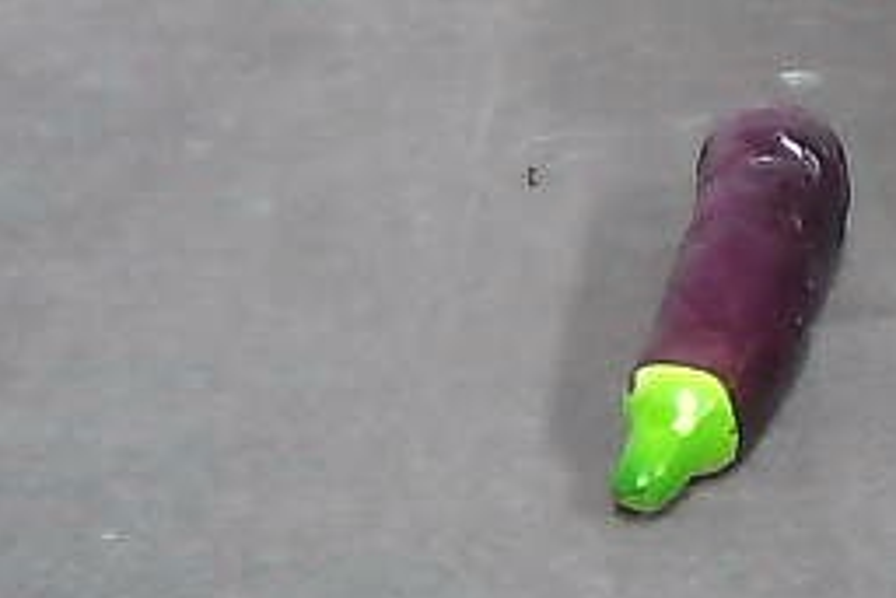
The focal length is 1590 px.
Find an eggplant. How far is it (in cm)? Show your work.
Pixel: (764, 236)
Endpoints: (667, 294), (804, 336)
Size in the image = √((804 - 667)² + (336 - 294)²) = 143 px
Actual size ≈ 3.6 cm
Distance from the camera = focal length · actual size / size in the image = 1590 · 3.6 / 143 = 40.0 cm
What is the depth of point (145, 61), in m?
0.620
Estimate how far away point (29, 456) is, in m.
0.387
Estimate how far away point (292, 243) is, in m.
0.480
